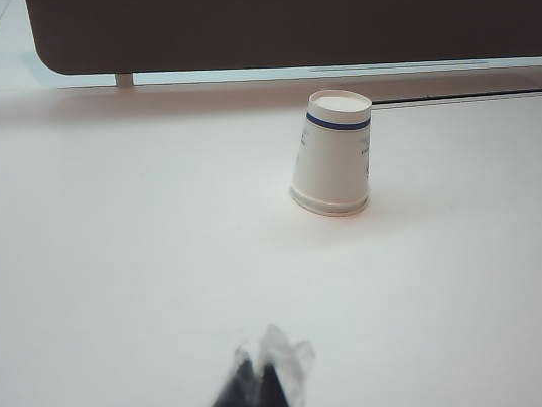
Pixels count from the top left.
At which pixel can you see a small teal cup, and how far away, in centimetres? The camera can't see the small teal cup from here.
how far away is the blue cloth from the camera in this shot I don't see the blue cloth anywhere in the frame.
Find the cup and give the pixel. (332, 152)
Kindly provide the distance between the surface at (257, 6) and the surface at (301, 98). 14.2 centimetres.
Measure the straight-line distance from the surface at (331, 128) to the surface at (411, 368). 19.1 centimetres.
